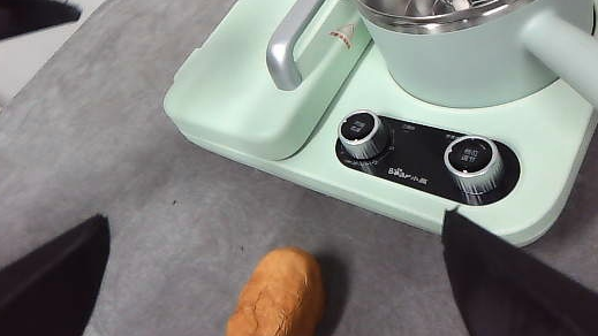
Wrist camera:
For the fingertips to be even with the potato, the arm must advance 0.174 m.
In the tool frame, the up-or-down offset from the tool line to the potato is 0.193 m down.
